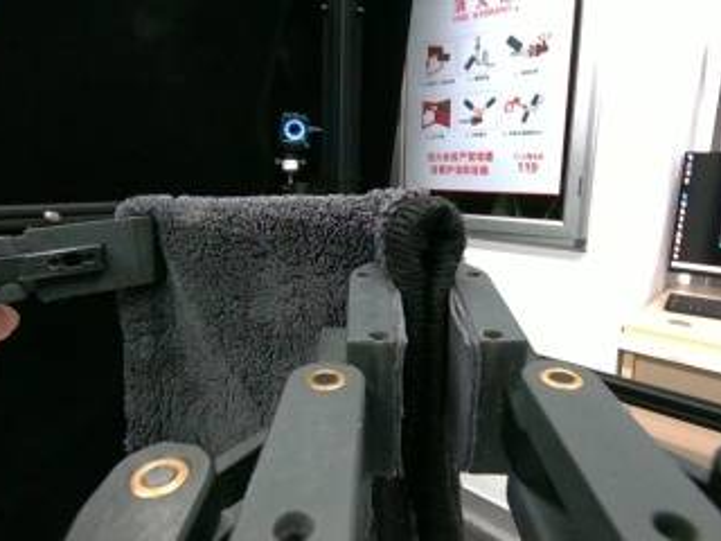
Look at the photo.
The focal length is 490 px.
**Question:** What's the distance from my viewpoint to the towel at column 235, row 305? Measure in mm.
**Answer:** About 166 mm

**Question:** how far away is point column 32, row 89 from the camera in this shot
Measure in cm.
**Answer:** About 91.6 cm

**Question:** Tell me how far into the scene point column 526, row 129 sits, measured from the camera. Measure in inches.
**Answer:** About 49.1 in

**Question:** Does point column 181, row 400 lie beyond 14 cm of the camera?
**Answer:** Yes

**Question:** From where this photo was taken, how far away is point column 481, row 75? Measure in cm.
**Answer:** About 130.2 cm

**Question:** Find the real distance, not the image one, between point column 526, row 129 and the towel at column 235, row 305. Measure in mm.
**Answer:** About 1237 mm

